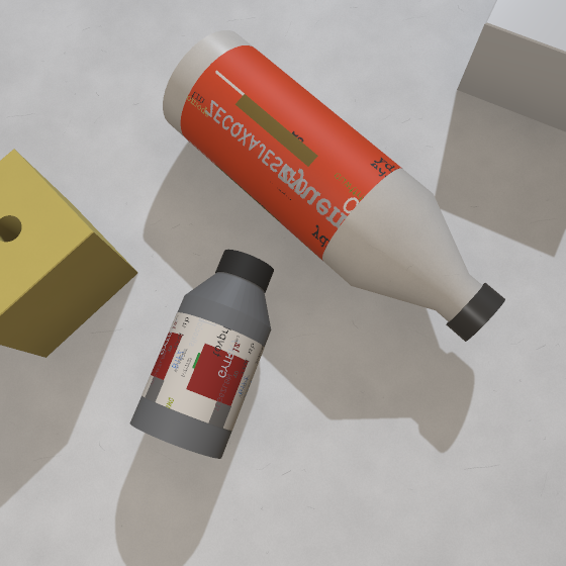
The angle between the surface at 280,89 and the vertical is 65°.
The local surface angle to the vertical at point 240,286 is 56°.
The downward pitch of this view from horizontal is 75°.
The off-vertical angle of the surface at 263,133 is 70°.
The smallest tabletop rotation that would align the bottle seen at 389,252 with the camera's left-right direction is 44°.
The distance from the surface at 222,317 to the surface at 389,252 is 8.9 centimetres.
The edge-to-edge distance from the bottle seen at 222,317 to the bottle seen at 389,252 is 2.2 centimetres.
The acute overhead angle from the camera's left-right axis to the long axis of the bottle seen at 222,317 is 69°.
